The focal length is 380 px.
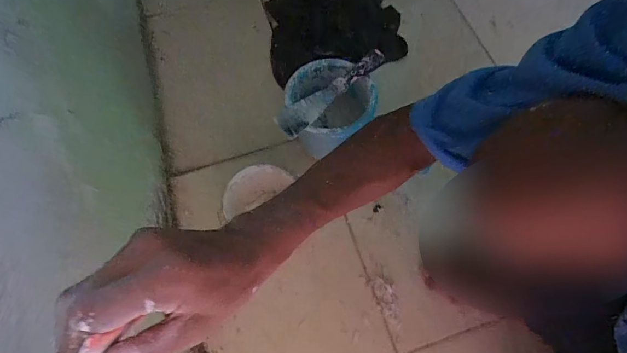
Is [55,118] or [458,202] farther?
[458,202]

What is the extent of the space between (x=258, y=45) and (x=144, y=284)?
0.73 meters

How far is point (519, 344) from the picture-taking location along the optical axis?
52.2 cm

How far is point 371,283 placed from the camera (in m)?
0.58

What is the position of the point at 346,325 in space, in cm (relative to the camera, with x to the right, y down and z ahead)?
(5.1, 23.0, 56.9)

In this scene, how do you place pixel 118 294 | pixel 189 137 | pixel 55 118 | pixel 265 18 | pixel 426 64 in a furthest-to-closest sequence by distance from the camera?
pixel 426 64 > pixel 265 18 > pixel 189 137 > pixel 55 118 > pixel 118 294

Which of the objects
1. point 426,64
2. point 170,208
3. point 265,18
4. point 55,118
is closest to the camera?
point 55,118

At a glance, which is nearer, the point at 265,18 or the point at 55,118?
the point at 55,118

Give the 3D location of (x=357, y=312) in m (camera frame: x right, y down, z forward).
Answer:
(0.069, 0.213, 0.576)

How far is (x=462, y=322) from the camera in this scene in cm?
55.2

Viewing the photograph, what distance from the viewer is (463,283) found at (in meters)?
0.56

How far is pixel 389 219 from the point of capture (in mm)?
595

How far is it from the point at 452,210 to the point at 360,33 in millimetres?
505

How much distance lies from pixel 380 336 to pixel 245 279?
389 mm

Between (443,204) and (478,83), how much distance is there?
0.30 meters

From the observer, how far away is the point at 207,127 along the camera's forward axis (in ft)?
2.39

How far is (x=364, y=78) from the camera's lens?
0.61 meters

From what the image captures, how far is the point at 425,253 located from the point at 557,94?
15.19 inches

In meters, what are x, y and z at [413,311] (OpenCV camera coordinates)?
(0.153, 0.206, 0.565)

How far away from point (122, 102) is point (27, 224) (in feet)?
1.30

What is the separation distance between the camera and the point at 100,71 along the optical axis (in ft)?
1.90

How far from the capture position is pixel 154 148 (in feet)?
2.20

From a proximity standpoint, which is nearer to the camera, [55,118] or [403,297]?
[55,118]
